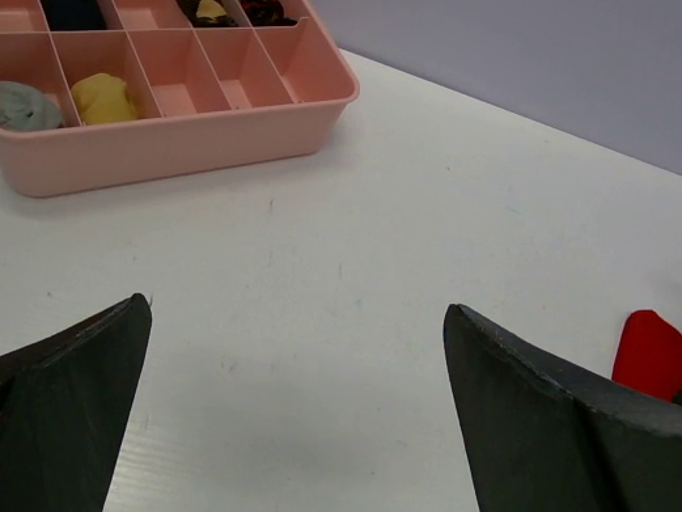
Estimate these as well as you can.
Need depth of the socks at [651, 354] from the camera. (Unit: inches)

roughly 21.7 in

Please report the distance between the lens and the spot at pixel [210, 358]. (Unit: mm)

roughly 379 mm

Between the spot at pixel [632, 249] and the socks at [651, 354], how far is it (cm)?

roughly 14.2 cm

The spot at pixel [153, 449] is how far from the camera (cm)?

roughly 33.5 cm

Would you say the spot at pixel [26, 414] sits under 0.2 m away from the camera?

yes

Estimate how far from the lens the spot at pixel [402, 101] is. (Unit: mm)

roughly 621 mm

